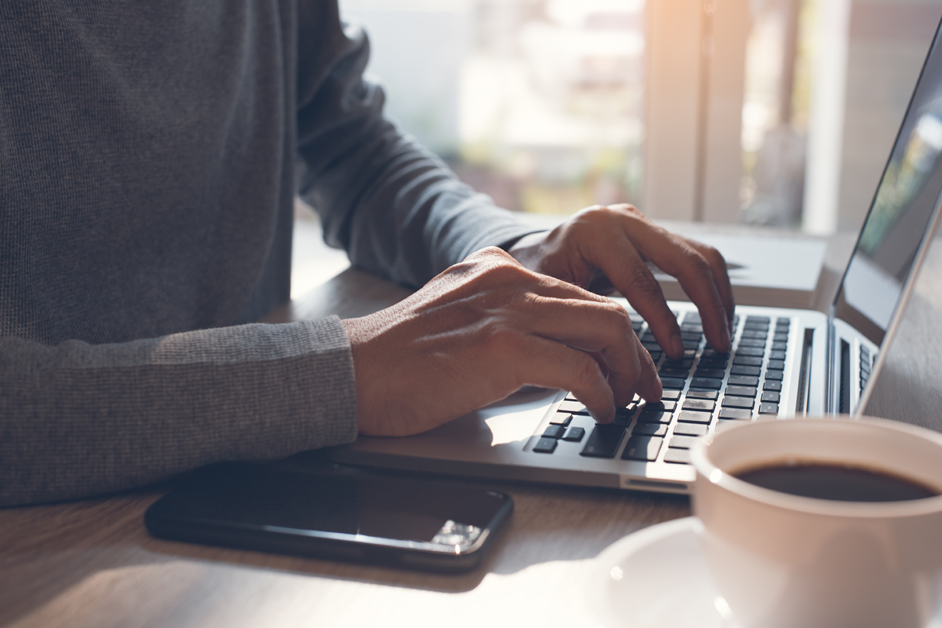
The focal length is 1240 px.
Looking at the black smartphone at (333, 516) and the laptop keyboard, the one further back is the laptop keyboard.
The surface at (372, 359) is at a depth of 60.0 cm.
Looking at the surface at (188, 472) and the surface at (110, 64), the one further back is the surface at (110, 64).
